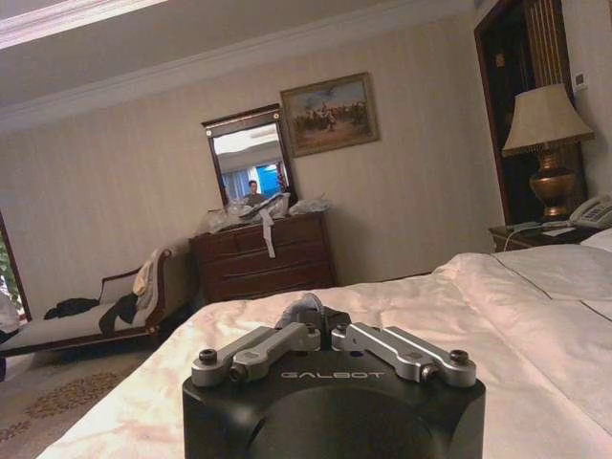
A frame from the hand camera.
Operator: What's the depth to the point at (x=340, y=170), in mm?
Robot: 3525 mm
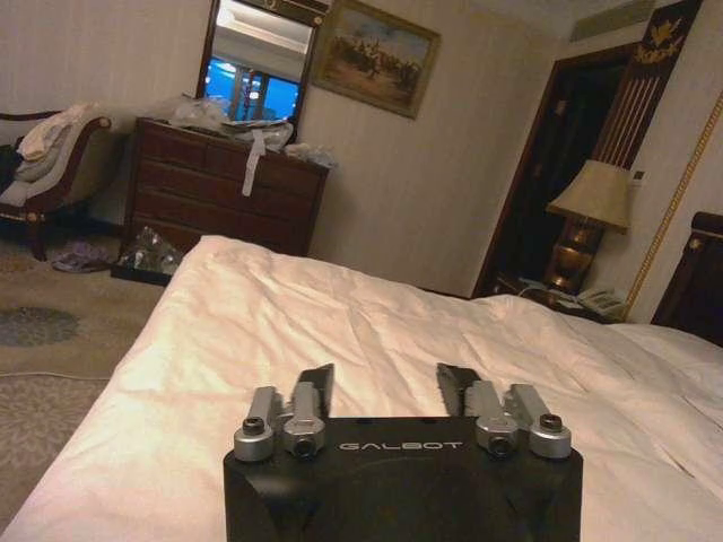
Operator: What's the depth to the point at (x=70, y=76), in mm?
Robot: 2901 mm
